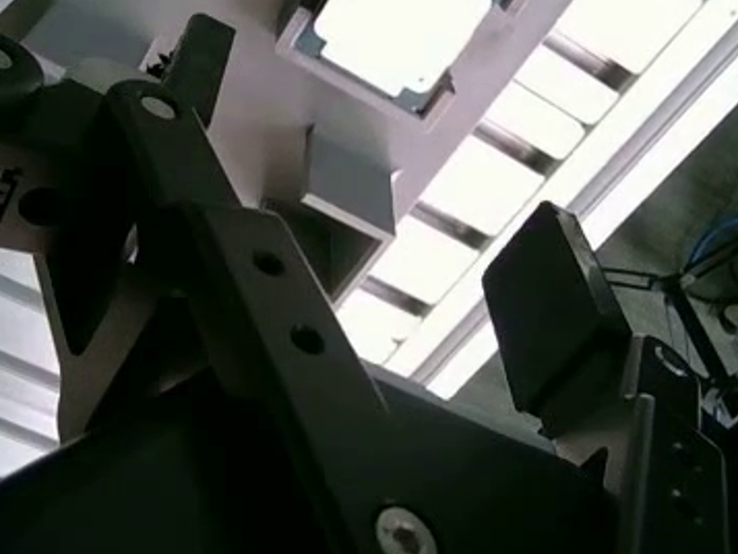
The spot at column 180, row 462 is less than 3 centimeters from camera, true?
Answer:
No
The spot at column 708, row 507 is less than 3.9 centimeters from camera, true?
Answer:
No
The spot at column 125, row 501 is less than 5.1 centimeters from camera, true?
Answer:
No
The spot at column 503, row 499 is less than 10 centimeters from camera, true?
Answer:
Yes
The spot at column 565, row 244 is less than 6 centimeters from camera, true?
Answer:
No
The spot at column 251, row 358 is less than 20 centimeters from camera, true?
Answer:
Yes
